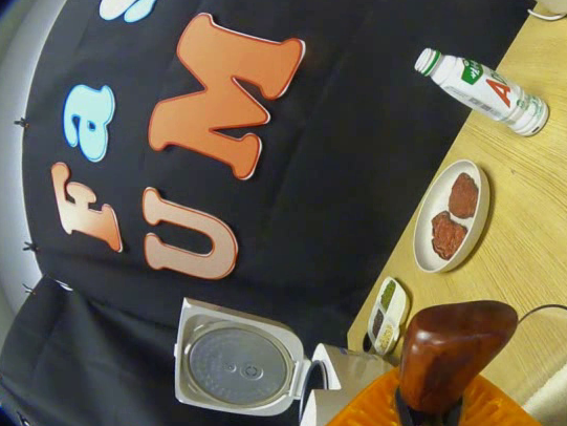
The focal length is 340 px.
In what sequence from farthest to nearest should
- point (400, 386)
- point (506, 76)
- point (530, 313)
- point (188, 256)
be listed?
point (188, 256)
point (506, 76)
point (530, 313)
point (400, 386)

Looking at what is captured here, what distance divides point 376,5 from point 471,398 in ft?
2.479

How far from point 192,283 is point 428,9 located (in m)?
1.065

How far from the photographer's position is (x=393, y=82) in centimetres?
64.2

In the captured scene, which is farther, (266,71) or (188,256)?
(188,256)

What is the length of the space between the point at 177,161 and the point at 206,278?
42.4cm

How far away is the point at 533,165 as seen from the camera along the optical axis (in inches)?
13.39

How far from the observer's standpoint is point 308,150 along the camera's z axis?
758mm

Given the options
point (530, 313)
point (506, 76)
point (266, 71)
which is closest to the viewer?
point (530, 313)

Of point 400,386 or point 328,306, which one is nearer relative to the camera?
point 400,386

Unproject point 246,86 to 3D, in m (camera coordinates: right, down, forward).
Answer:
(-0.104, -0.310, 0.713)

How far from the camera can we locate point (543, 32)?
1.292 ft

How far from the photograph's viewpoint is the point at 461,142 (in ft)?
1.977

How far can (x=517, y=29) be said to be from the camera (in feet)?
1.689

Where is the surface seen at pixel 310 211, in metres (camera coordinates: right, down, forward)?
(0.067, -0.004, 0.833)

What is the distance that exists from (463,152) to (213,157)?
57.1 centimetres

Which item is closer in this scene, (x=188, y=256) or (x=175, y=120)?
(x=175, y=120)

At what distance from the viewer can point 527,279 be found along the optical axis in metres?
0.293

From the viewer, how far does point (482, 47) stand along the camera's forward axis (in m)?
0.557

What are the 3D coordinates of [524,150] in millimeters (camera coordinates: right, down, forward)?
(324, -105, 372)

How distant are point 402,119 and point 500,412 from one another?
0.700 m

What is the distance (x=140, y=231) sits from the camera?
973 millimetres

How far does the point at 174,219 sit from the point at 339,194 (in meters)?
0.468
